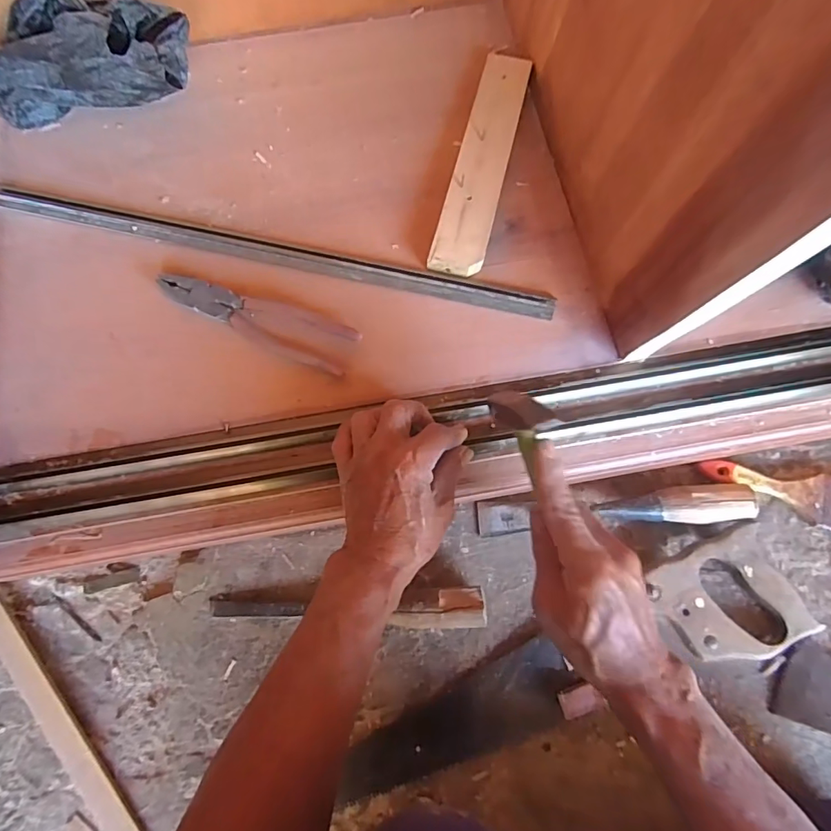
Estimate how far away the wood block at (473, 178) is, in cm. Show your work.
Endpoints: (514, 56), (451, 274)
True span ≈ 22.7 cm
Span in pixels = sqrt((514 - 451)^2 + (274 - 56)^2) = 227 px
Focal length ≈ 490 px
Depth = focal length * true span / span in pixels = 490 * 22.7 / 227 = 49.0 cm
